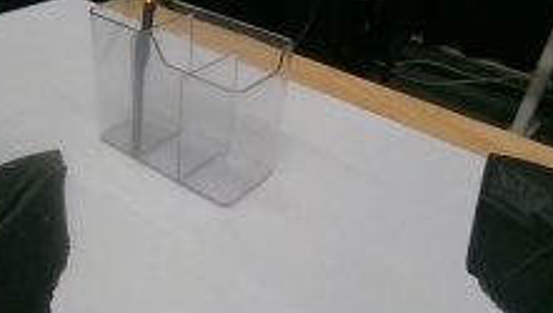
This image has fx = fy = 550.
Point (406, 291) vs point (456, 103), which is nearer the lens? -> point (406, 291)
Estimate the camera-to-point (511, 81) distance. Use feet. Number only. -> 6.8
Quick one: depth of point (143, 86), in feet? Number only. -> 1.1
